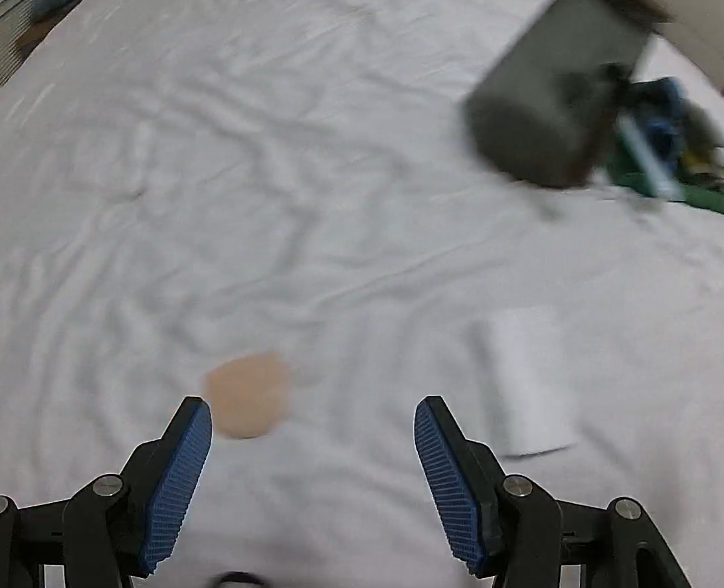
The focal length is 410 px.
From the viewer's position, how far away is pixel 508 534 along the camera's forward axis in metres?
0.07

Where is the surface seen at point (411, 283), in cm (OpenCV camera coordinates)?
(3.2, -0.7, 26.4)

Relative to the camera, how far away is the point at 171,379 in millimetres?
217

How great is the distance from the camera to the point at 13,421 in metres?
0.18

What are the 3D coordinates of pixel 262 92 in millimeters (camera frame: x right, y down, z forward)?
(-94, -202, 366)

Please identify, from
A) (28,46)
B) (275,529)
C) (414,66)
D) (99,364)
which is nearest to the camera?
(275,529)

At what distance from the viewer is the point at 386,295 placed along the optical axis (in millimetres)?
258

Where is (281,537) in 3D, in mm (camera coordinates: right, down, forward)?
(-38, 126, 182)

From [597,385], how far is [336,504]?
18.3cm

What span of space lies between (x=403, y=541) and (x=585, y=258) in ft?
0.80

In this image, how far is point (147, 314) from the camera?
9.28 inches

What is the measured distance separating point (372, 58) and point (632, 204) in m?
0.32

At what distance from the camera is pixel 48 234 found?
26.0cm

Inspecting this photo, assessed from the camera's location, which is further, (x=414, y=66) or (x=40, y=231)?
(x=414, y=66)

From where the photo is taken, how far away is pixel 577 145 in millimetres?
281

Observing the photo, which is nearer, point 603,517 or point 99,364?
point 603,517

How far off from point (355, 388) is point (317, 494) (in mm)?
62

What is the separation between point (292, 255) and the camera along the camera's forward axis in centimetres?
26.7

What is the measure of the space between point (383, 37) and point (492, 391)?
442 mm

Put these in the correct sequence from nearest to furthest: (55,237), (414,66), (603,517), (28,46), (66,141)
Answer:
(603,517)
(55,237)
(66,141)
(414,66)
(28,46)

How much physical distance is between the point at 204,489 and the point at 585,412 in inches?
9.17

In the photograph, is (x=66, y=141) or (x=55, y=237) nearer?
(x=55, y=237)

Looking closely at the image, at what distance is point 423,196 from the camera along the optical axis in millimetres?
304
